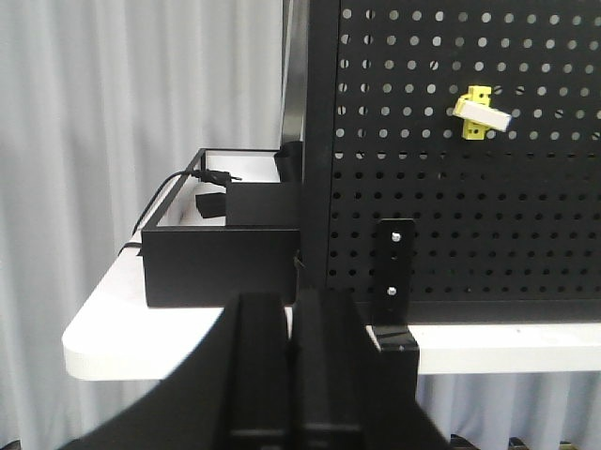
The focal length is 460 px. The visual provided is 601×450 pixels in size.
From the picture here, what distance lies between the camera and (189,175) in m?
0.587

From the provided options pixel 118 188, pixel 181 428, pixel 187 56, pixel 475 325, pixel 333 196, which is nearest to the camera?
pixel 181 428

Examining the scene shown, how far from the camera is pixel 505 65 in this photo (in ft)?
1.078

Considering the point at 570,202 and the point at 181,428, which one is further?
the point at 570,202

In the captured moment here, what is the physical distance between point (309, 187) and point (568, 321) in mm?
252

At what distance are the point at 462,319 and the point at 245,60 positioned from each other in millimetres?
794

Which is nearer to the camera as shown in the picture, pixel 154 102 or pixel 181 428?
pixel 181 428

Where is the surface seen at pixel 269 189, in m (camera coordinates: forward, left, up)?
(0.410, 0.018, 0.013)

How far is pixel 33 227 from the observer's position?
111.8cm

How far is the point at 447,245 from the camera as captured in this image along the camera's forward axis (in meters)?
0.367

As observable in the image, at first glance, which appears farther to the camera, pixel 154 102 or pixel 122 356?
pixel 154 102

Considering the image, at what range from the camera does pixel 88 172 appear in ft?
3.568

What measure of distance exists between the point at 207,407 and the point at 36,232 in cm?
120.9

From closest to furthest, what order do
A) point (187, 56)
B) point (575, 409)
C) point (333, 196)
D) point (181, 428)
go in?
point (181, 428) → point (333, 196) → point (187, 56) → point (575, 409)

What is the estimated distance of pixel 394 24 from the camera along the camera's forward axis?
31.8 cm

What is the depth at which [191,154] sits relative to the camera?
42.86 inches

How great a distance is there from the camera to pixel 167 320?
39.1 cm

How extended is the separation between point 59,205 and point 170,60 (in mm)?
418

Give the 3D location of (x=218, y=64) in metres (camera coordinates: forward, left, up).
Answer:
(1.025, 0.155, 0.311)

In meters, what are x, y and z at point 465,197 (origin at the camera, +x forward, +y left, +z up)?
(0.356, -0.135, 0.006)

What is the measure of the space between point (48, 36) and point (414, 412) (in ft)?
3.646

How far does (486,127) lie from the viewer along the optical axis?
33.2 cm

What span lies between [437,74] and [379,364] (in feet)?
0.937
